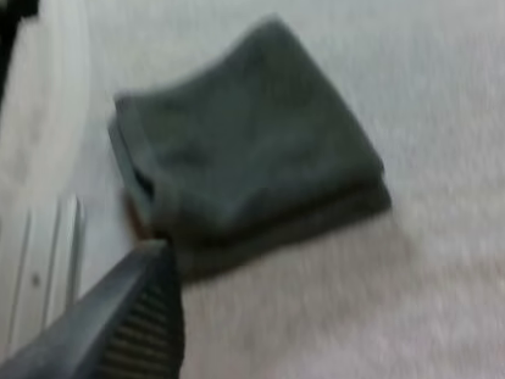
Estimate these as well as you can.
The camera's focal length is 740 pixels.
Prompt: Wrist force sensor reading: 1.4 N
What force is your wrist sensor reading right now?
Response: My wrist force sensor reads 1.4 N.

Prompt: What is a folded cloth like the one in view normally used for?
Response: It is normally used for wiping or drying things.

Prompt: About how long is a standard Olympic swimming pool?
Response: 50 metres

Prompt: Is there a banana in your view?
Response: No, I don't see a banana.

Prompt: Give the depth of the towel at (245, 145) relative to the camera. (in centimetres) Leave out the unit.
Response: 47.7

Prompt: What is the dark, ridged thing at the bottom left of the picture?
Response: Probably my gripper's finger

